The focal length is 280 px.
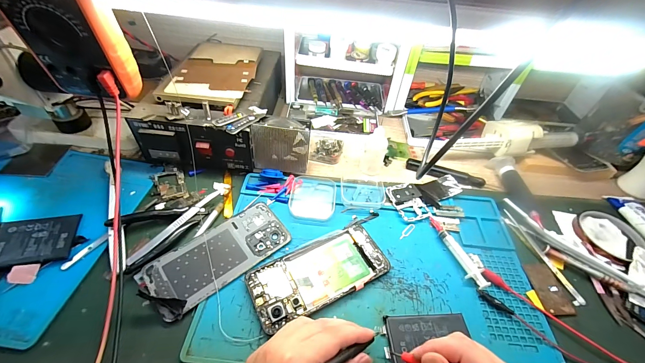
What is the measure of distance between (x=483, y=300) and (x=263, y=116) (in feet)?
1.166

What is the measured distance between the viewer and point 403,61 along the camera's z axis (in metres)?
0.500

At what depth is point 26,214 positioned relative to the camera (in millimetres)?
345

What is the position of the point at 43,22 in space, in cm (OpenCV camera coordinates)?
(-24.9, -14.2, 25.0)

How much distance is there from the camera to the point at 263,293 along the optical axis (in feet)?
0.996

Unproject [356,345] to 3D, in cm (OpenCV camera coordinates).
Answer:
(3.0, 14.5, 24.8)

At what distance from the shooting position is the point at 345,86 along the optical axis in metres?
0.619

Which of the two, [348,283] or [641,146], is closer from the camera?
[348,283]

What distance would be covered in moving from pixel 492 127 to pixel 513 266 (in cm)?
25.3

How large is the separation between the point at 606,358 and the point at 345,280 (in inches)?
10.64

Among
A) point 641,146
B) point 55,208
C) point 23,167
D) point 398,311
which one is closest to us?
point 398,311

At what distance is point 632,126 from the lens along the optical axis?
1.453ft

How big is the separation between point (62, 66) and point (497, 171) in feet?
1.965

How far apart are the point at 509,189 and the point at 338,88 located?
377mm

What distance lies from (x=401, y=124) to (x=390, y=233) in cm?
26.3

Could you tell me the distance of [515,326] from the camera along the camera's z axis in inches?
12.00

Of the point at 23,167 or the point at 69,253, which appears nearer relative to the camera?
the point at 69,253

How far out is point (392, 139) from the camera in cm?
52.2

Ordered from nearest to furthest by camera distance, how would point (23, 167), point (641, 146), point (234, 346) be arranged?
point (234, 346), point (23, 167), point (641, 146)

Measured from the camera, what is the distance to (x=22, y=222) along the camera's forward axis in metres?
0.330

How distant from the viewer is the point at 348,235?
0.362 metres

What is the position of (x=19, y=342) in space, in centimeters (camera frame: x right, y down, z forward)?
(-28.3, 15.0, 26.1)

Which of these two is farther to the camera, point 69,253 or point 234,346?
point 69,253
